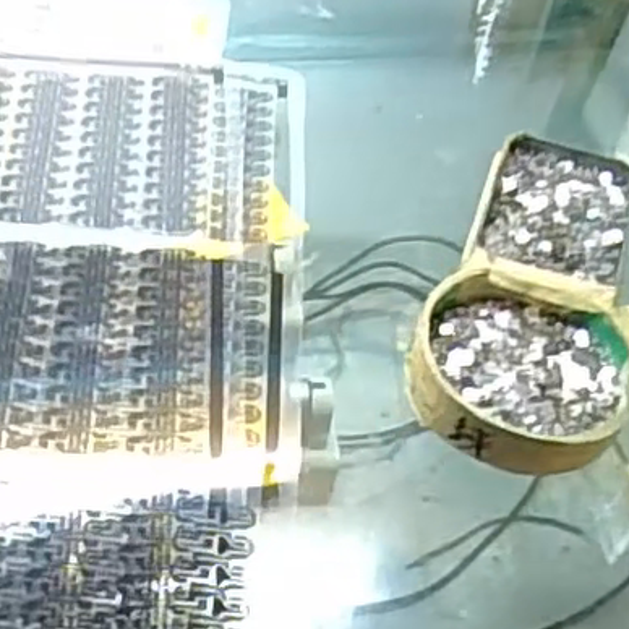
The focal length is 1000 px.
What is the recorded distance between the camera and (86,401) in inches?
13.32

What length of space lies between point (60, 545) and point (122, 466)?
0.035 meters

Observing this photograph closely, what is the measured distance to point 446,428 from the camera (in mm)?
365

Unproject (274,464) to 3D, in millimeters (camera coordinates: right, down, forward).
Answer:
(-14, 51, 335)

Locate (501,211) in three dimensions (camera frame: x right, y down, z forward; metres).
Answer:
(0.078, -0.042, 0.446)

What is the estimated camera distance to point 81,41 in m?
0.481

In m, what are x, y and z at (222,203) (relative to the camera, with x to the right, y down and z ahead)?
(-0.038, -0.045, 0.418)

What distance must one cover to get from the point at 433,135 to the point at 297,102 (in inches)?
13.50

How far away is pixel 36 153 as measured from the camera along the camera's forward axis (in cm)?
42.5

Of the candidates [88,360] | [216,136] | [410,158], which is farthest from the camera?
[410,158]

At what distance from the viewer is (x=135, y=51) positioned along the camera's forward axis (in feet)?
1.582

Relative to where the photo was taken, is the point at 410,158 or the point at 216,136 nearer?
the point at 216,136

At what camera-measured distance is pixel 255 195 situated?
0.425 metres

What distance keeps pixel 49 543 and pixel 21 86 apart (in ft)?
0.768

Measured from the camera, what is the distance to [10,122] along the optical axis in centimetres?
43.5

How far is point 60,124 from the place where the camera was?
44.0cm

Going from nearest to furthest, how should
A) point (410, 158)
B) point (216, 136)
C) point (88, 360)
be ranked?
point (88, 360) < point (216, 136) < point (410, 158)

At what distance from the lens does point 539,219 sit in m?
0.446

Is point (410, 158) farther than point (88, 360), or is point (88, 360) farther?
point (410, 158)

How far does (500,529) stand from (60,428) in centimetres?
29.9

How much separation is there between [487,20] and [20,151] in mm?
475

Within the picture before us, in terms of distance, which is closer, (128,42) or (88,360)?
(88,360)

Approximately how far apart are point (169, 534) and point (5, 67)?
25.3 centimetres
